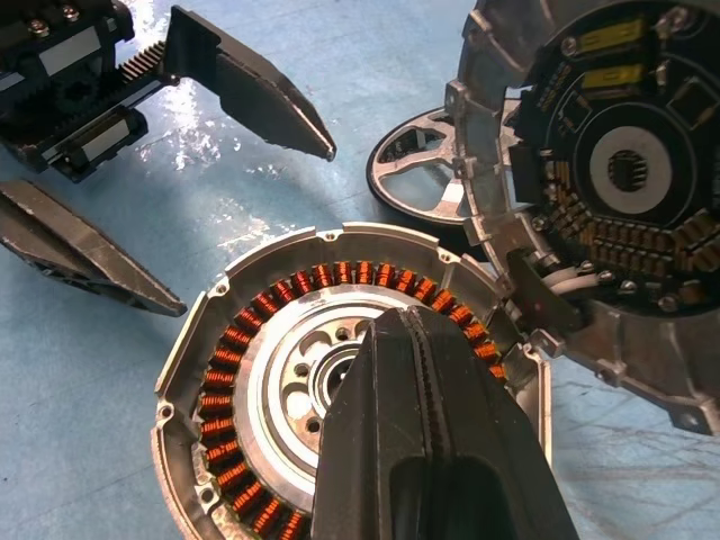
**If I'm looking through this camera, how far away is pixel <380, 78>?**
23cm

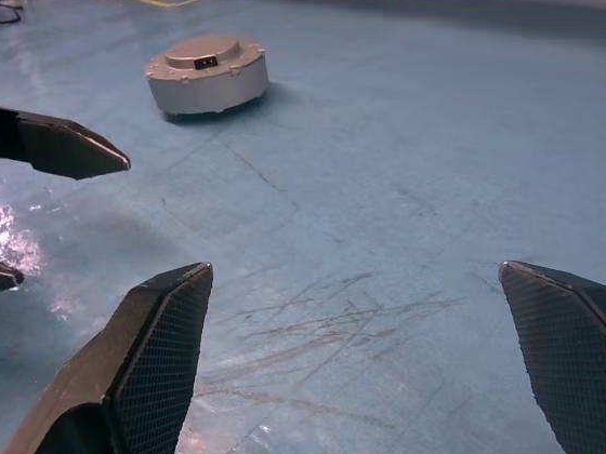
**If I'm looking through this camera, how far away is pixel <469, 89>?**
33cm

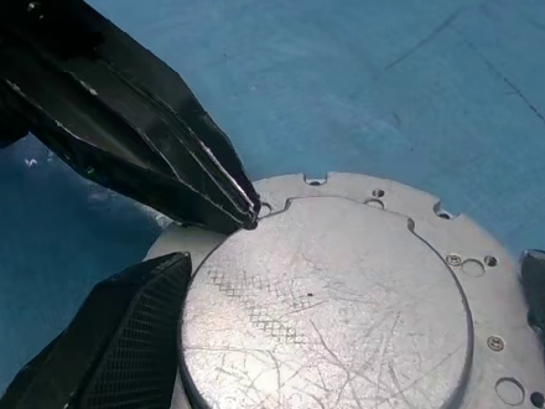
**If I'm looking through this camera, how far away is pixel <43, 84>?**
11cm

